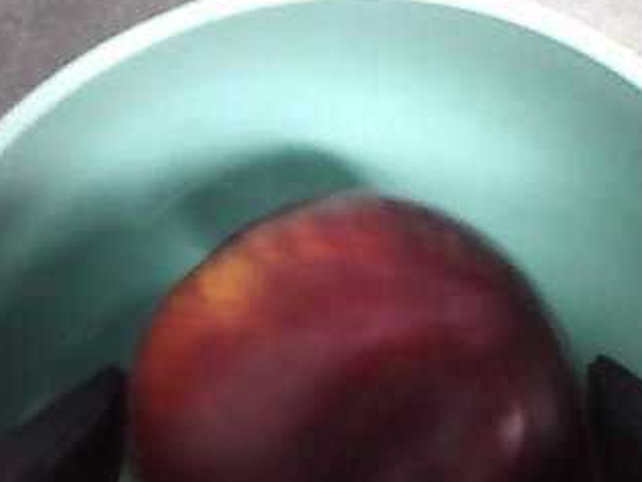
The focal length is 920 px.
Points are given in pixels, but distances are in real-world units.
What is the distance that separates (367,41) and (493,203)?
0.043 meters

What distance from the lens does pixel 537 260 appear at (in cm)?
15.3

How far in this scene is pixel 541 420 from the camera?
0.096m

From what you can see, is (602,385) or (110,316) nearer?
(602,385)

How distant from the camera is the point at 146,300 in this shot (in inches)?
6.29

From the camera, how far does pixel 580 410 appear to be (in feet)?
0.343

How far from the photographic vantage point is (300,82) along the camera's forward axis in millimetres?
134

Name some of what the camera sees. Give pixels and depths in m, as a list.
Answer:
- teal bowl [347,86]: 0.136 m

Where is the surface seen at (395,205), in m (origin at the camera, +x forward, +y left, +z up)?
(0.109, -0.009, 0.004)

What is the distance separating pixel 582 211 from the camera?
14.1 centimetres

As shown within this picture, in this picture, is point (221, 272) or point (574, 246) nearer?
point (221, 272)

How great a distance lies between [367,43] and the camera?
12.3cm

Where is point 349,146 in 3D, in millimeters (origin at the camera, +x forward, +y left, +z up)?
(152, -5, 16)

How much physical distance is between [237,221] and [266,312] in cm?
6.6

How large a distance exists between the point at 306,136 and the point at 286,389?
0.065 meters

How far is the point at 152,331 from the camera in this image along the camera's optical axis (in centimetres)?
10.8

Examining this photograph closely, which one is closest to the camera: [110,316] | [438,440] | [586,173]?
[438,440]

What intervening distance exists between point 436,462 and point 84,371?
0.081m
